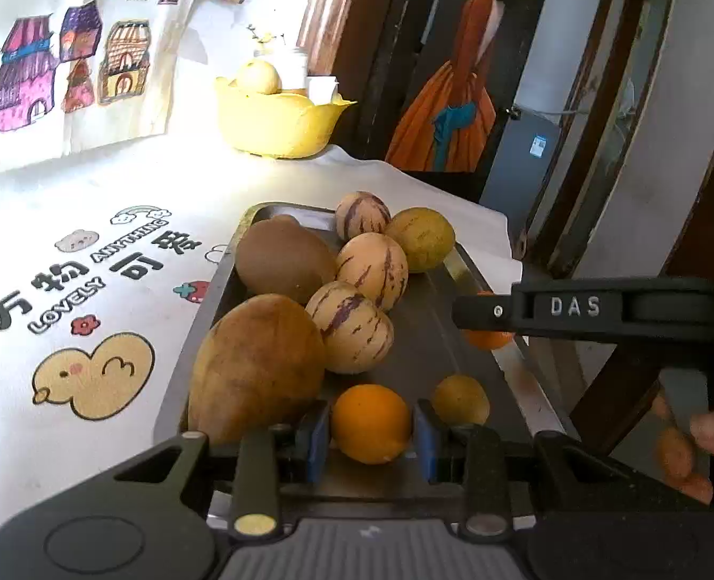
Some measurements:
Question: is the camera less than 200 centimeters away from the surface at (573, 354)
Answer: Yes.

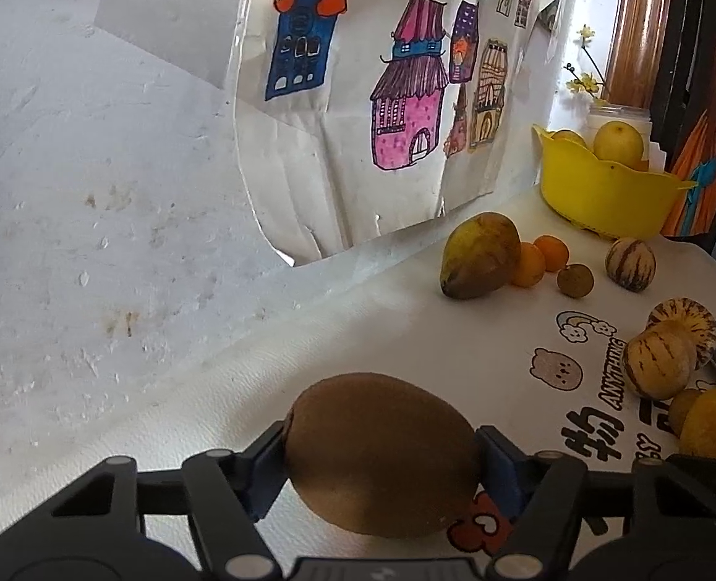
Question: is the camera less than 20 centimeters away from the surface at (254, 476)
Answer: Yes.

